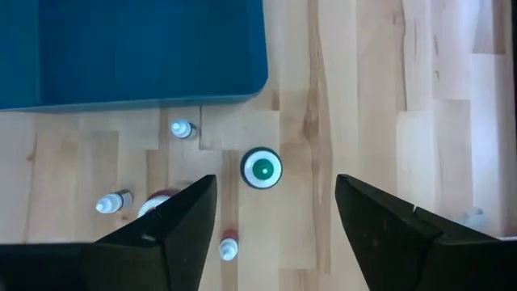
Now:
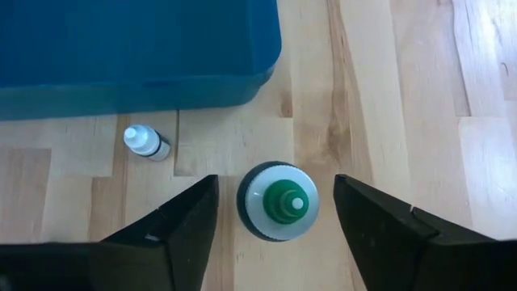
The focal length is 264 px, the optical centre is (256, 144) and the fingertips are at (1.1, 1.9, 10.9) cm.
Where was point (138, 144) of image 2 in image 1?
[179, 132]
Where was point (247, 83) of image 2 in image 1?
[246, 97]
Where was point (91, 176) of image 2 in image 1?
[145, 149]
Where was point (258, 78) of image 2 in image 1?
[253, 94]
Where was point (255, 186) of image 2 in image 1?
[250, 160]
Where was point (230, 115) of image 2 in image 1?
[236, 109]
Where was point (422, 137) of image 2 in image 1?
[370, 126]
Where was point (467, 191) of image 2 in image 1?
[396, 166]
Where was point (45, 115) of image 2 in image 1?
[111, 109]
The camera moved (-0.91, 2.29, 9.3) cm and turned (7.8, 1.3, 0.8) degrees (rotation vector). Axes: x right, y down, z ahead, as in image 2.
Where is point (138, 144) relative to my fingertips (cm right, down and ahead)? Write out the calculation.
Match in image 1: (179, 132)
Lens distortion: small
Corrected for the turn = (179, 132) rotated by (-7.8, -1.3, -0.8) degrees = (172, 169)
Parallax in x = 172 - 138 = 34 px
Pixels from centre = 172 - 256 = -84 px
Depth = (focal length · move right - pixels from centre · move ahead) / parallax = (264 · (-0.91) - (-84) · 9.3) / 34 = (-240.24 - (-781.2)) / 34 = 540.96 / 34 = 15.9 cm
Right of the camera = (x - centre x) · depth / focal length = (138 - 256) · 15.9 / 264 = -7.1 cm
Down from the camera = (y - centre y) · depth / focal length = (144 - 144) · 15.9 / 264 = 0.0 cm
From the fingertips = (right, down, depth) - fingertips = (-7.1, 0.0, 15.9) - (1.1, 1.9, 10.9) = (-8.2, -1.9, 5.0) cm
Between the fingers? no
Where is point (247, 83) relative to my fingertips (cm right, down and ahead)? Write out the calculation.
Match in image 1: (246, 97)
Lens distortion: small
Corrected for the turn = (246, 97) rotated by (-7.8, -1.3, -0.8) degrees = (240, 134)
Parallax in y = 134 - 83 = 51 px
Pixels from centre = 134 - 144 = -10 px
Depth = (focal length · move down - pixels from centre · move ahead) / parallax = (264 · 2.29 - (-10) · 9.3) / 51 = (604.56 - (-93)) / 51 = 697.56 / 51 = 13.7 cm
Right of the camera = (x - centre x) · depth / focal length = (247 - 256) · 13.7 / 264 = -0.5 cm
Down from the camera = (y - centre y) · depth / focal length = (83 - 144) · 13.7 / 264 = -3.2 cm
From the fingertips = (right, down, depth) - fingertips = (-0.5, -3.2, 13.7) - (1.1, 1.9, 10.9) = (-1.6, -5.1, 2.8) cm
Between the fingers? no
